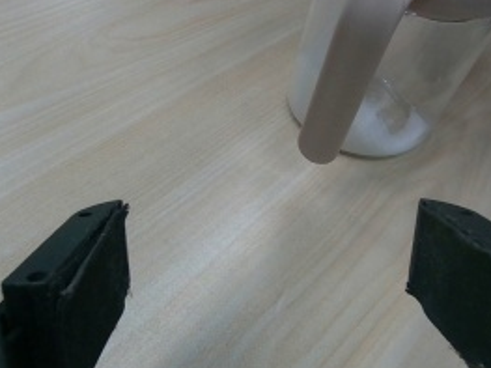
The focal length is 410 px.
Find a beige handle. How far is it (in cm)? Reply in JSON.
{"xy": [372, 14], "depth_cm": 12.5}
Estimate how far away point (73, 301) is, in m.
0.067
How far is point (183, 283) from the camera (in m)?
0.153
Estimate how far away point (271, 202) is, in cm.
18.2
